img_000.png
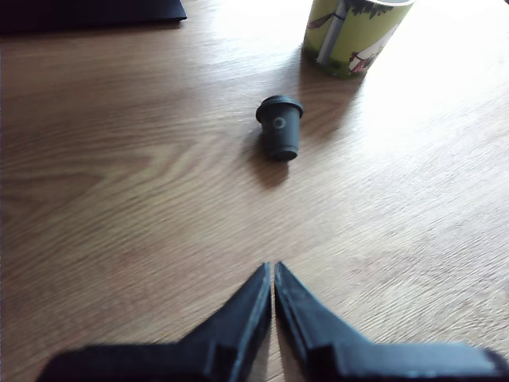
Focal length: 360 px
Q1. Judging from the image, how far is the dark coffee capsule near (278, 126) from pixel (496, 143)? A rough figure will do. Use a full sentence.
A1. A string stretched from the dark coffee capsule near (278, 126) to pixel (496, 143) would measure 219 mm.

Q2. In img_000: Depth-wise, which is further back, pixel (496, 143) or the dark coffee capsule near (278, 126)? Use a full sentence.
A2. Checking pixel (496, 143) against the dark coffee capsule near (278, 126), the farther from the camera turns out to be pixel (496, 143).

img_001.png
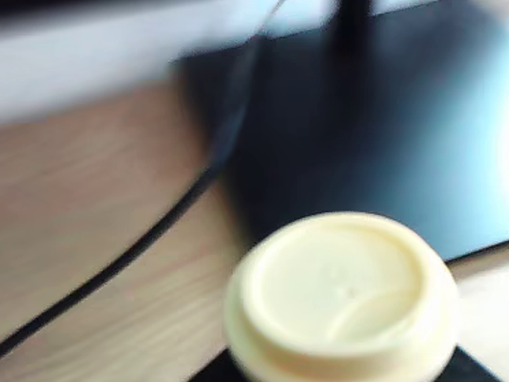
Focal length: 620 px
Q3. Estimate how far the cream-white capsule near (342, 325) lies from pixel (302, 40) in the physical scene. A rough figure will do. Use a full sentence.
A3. A string stretched from pixel (302, 40) to the cream-white capsule near (342, 325) would measure 270 mm.

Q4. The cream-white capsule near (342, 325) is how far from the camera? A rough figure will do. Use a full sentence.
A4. The picture puts the cream-white capsule near (342, 325) at a depth of 85 mm.

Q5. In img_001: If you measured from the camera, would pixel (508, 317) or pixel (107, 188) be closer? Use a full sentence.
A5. Of pixel (508, 317) and pixel (107, 188), the camera is closer to pixel (508, 317).

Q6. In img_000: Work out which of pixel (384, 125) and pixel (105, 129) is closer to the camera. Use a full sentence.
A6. Comparing pixel (384, 125) with pixel (105, 129), the nearer to the camera is pixel (105, 129).

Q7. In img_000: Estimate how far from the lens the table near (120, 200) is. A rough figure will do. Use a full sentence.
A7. From where the picture was taken, the table near (120, 200) is about 239 mm away.

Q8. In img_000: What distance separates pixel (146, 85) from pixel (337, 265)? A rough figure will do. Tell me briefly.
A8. The estimated distance from pixel (337, 265) to pixel (146, 85) is 204 mm.

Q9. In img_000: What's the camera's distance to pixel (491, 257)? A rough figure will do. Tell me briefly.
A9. Measured from the camera, pixel (491, 257) is 271 mm away.

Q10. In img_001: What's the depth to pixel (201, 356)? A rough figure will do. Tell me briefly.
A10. Pixel (201, 356) is at a depth of 215 mm.

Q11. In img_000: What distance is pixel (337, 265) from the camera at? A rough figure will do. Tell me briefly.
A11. Measured from the camera, pixel (337, 265) is 245 mm away.

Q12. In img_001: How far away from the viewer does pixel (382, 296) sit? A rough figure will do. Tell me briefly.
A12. Pixel (382, 296) sits 88 mm from the camera.

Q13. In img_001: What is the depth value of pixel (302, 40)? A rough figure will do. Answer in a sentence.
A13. The distance between the camera and pixel (302, 40) comes out to 336 mm.

